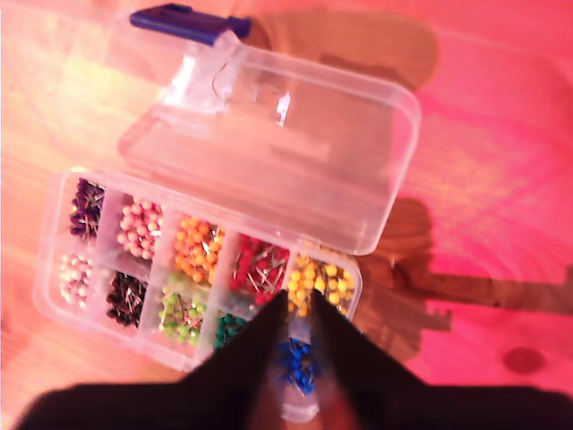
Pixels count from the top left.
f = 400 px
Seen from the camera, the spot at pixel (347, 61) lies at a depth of 14.4 centimetres.
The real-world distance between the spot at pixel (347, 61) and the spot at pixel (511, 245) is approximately 8.6 centimetres.
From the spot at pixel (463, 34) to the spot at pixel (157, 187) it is 12.3 centimetres.
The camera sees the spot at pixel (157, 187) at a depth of 16.2 centimetres.
